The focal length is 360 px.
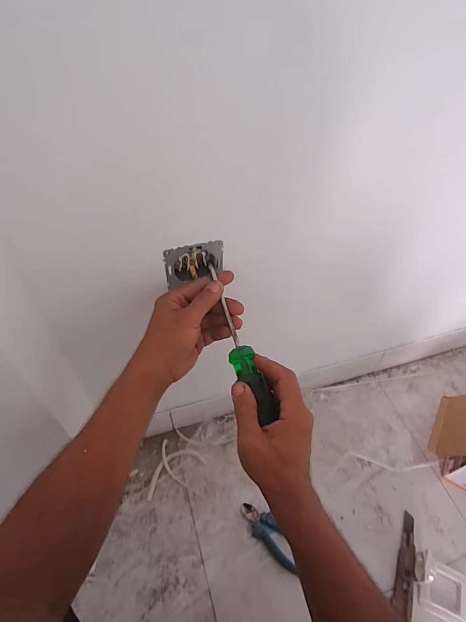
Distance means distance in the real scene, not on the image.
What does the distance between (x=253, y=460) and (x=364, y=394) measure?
23.77 inches

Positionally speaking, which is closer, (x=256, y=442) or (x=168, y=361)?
(x=256, y=442)

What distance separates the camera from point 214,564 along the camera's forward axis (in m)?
0.645

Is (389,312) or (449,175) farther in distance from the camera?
(389,312)

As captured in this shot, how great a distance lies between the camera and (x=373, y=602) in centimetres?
30.3

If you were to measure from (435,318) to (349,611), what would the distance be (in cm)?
68.8

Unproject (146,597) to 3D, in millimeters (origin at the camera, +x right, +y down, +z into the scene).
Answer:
(-145, 481, 611)

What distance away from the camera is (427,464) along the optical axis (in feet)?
2.512

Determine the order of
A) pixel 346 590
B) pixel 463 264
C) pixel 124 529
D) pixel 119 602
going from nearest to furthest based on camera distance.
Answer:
pixel 346 590, pixel 119 602, pixel 124 529, pixel 463 264

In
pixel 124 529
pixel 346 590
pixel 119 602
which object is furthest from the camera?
pixel 124 529

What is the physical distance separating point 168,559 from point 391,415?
0.553 metres

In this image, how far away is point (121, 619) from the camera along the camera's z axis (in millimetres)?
589

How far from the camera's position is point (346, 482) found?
739mm

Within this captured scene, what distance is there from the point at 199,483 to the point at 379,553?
352 millimetres

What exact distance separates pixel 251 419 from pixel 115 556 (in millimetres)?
484

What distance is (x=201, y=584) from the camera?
2.057 feet

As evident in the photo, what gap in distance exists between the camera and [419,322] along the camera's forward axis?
0.836 metres

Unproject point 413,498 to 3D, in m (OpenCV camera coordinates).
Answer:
(0.362, 0.376, 0.728)

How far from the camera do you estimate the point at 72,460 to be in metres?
0.326

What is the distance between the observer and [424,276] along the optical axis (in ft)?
2.602

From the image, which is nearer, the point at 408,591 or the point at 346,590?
the point at 346,590

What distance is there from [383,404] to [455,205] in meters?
0.459

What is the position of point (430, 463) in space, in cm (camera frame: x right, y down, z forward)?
(41.6, 32.2, 76.7)
